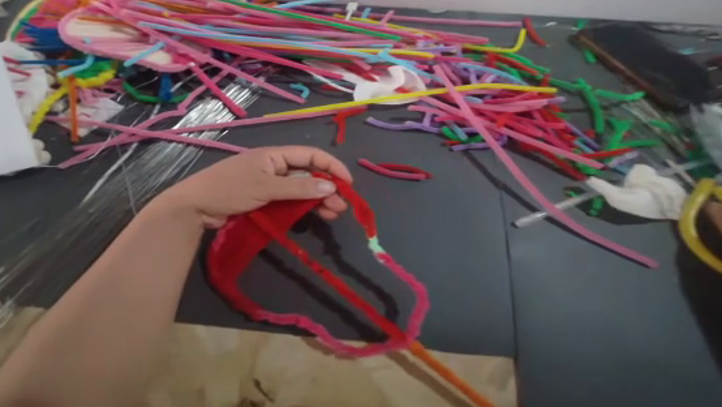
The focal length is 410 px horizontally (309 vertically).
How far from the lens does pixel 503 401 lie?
34.0cm

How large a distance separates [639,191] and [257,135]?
338 mm

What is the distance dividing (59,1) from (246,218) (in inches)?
18.24

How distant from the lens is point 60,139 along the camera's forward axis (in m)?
0.371

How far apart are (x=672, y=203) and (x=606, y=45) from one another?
25.9cm

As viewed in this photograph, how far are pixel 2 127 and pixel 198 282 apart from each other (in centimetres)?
25.4

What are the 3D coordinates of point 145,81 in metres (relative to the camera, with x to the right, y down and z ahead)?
(-0.244, -0.177, 0.410)

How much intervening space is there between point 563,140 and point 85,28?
1.675 ft

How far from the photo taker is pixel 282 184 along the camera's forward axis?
305 millimetres

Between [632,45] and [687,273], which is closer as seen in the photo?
[687,273]

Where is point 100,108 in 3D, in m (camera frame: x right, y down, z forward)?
(-0.274, -0.126, 0.381)

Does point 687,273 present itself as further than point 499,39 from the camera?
No

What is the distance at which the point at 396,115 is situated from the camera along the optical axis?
1.383 feet

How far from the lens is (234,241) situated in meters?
0.335

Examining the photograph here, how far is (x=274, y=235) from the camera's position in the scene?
330 millimetres

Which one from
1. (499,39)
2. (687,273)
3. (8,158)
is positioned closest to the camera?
(8,158)

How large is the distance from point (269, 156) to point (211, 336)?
0.176 m

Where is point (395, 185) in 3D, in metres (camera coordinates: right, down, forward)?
(0.030, -0.023, 0.395)

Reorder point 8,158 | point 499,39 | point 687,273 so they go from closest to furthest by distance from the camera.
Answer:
1. point 8,158
2. point 687,273
3. point 499,39

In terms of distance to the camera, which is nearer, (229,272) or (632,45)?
(229,272)

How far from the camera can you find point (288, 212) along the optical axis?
0.330 m

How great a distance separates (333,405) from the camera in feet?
1.065

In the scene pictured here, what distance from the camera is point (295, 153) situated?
323 millimetres
